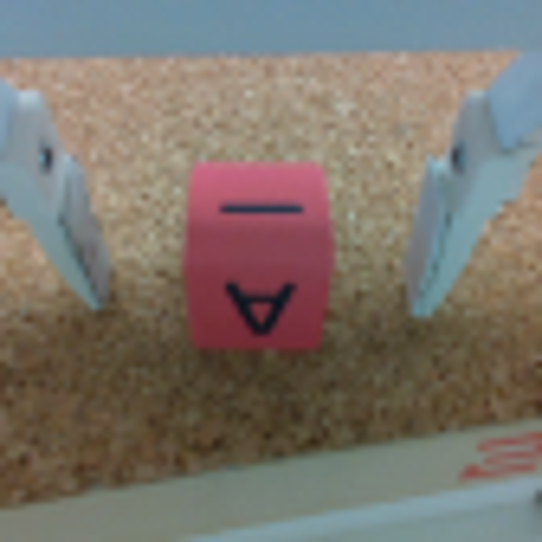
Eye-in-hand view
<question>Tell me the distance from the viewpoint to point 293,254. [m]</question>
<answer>0.151</answer>
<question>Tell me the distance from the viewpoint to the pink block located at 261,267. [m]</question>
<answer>0.151</answer>
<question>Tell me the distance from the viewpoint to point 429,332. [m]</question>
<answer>0.185</answer>
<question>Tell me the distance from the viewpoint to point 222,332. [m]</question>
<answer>0.170</answer>
